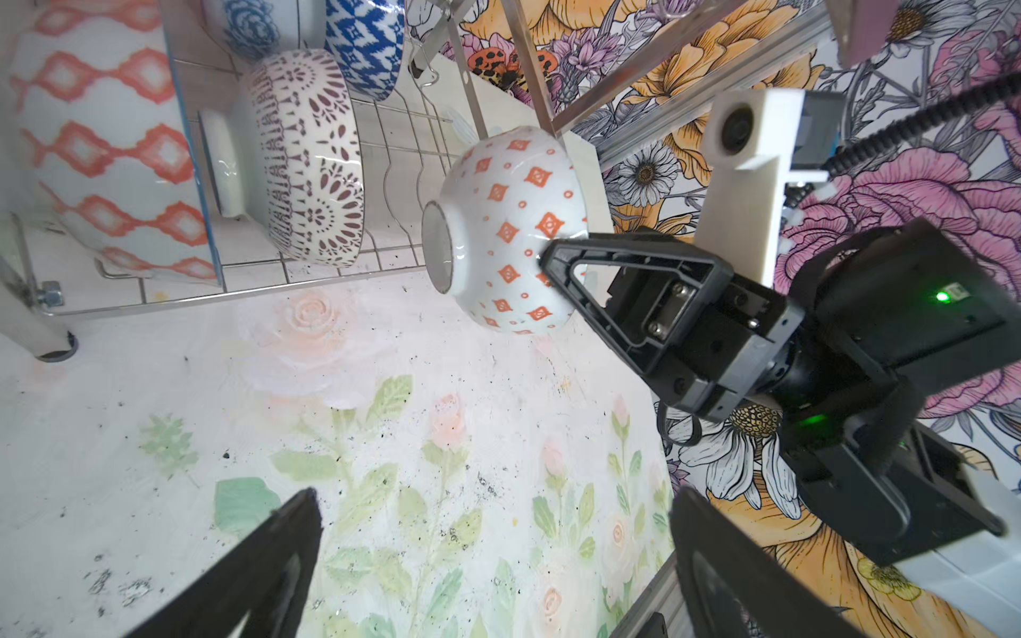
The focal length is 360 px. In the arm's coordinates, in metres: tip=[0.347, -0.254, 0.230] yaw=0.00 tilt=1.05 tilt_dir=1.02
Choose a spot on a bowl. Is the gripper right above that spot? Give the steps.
Bowl: at (508, 204)
Where the gripper would land: (276, 480)
Offset right in the image: about 0.028 m
Offset up in the image: about 0.115 m
Image right, in the arm's axes = (cos(yaw), sin(yaw)) = (cos(0.00), sin(0.00)) = (1.000, 0.000)
Image up, in the arm's axes = (-sin(yaw), cos(yaw)) = (0.000, 1.000)
Move = offset right * image right + offset up * image up = 0.028 * (1.000, 0.000) + 0.115 * (0.000, 1.000) = (0.028, 0.115) m
New position = tip + move = (0.347, -0.254) + (0.028, 0.115) = (0.375, -0.139) m
Distance to move = sqrt(0.028^2 + 0.115^2) = 0.118 m
Lined up (within 0.02 m)? 0.118 >= 0.02, so no
